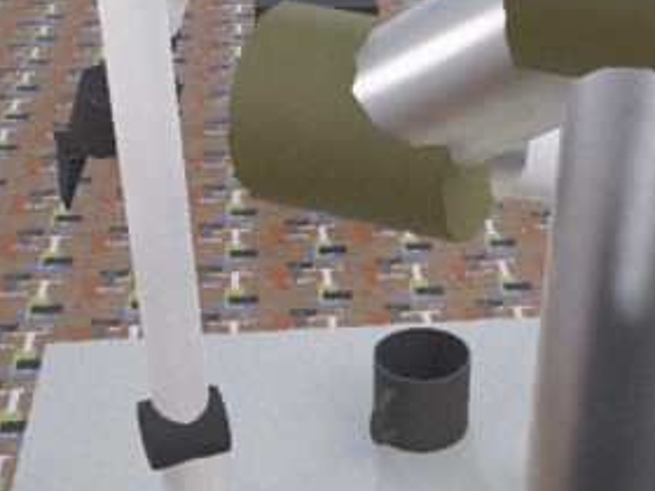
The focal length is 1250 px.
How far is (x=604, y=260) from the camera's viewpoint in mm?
515

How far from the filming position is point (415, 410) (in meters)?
1.141

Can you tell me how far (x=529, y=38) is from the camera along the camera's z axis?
490 millimetres

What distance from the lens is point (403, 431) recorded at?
1157 millimetres

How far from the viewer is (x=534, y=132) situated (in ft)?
1.839

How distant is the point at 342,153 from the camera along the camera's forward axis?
605mm

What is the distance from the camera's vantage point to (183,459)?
967 millimetres

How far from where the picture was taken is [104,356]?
1.321 meters

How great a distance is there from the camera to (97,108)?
3.437 ft
